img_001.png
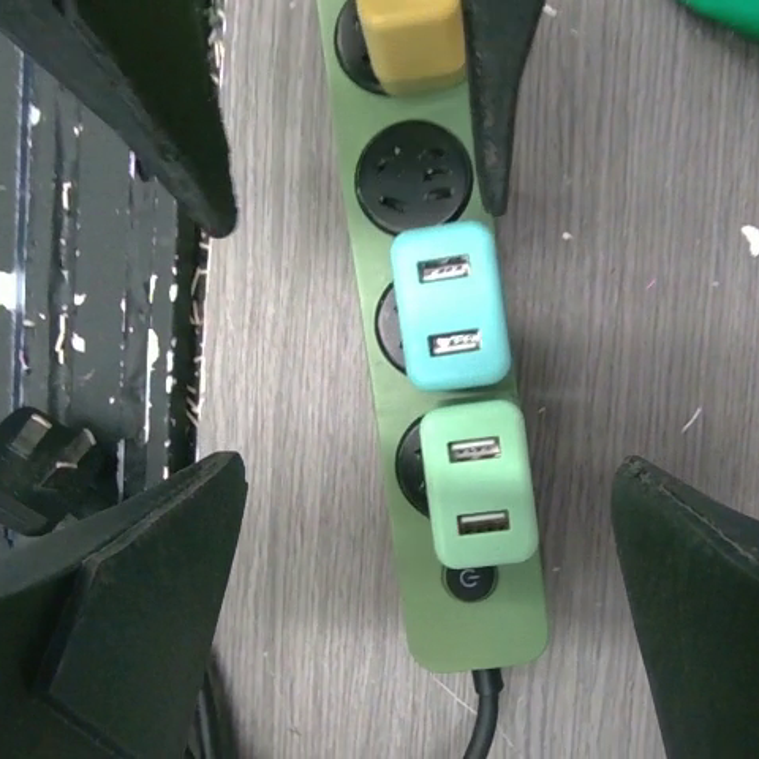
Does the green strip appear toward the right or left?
right
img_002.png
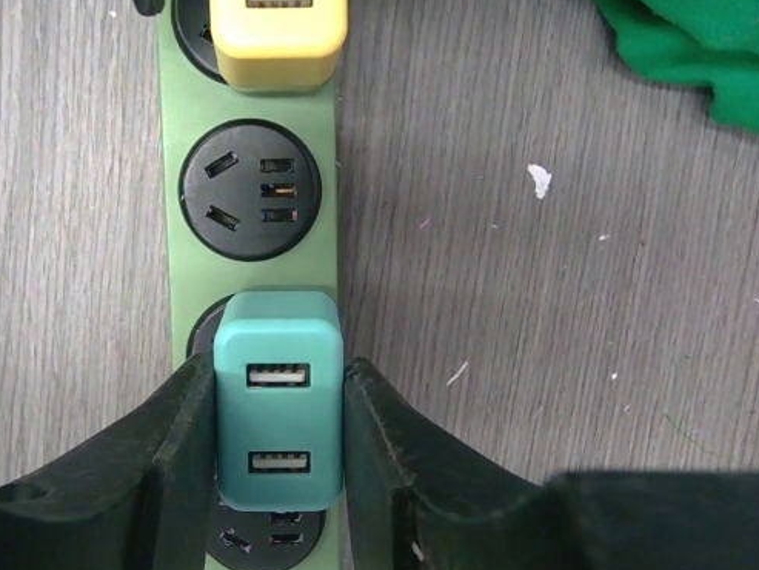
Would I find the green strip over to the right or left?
left
